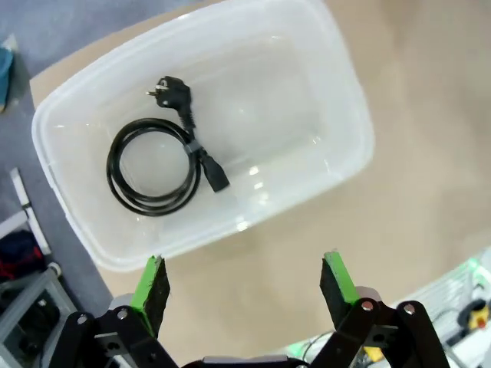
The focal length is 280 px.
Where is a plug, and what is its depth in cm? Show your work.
Location: (215, 175)
Opposite edges: (205, 155), (222, 188)
Apparent size = sqrt((222 - 205)**2 + (188 - 155)**2) = 37 px
Physical size ~ 4.7 cm
Depth = focal length * physical size / apparent size = 280 * 4.7 / 37 = 35.6 cm
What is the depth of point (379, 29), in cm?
34.5
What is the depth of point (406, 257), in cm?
45.7
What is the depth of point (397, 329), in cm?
8.4
